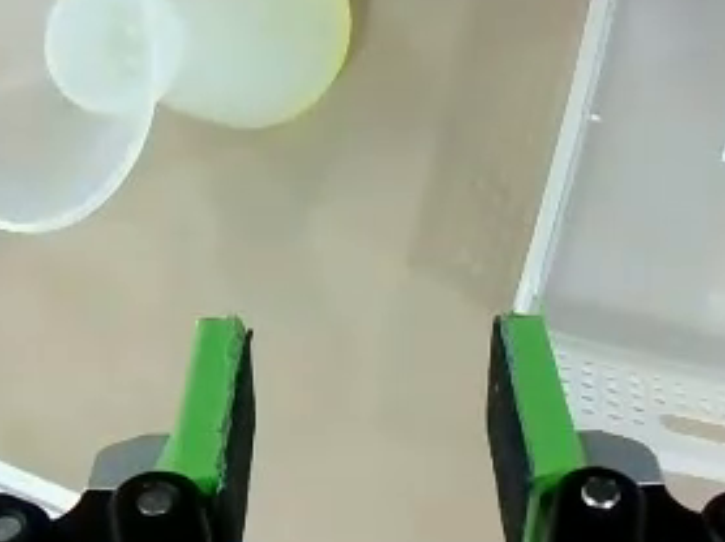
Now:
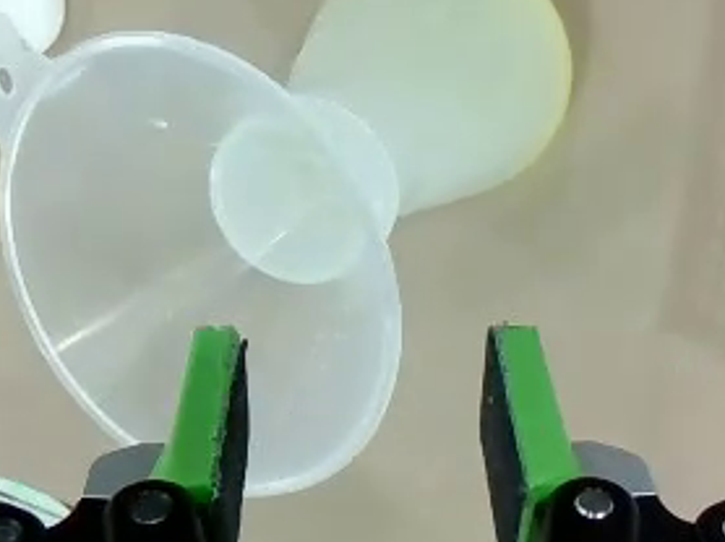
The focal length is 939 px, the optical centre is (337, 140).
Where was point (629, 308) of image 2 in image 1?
[385, 244]
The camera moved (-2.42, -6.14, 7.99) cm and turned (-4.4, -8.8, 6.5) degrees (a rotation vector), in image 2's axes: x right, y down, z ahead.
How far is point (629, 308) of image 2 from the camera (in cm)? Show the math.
Same point in image 1: (385, 244)
Lens distortion: too large to triangulate
Depth by eye ≈ 37.9 cm
